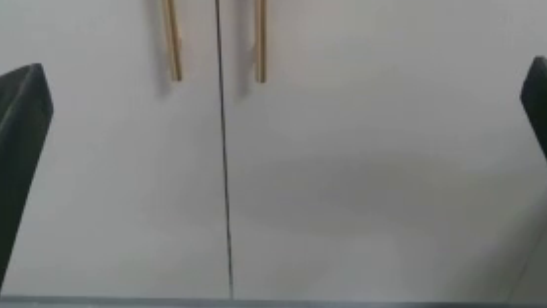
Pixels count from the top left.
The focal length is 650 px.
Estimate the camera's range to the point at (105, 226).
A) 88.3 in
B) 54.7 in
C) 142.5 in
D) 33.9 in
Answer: D
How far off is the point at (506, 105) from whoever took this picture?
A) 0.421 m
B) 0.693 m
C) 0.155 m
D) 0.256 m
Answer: B
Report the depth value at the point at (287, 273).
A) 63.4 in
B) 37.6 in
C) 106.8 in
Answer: B
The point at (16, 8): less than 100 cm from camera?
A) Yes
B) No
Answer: A
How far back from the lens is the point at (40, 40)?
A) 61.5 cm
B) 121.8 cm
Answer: A
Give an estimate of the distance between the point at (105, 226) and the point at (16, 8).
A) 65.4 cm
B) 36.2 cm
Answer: B
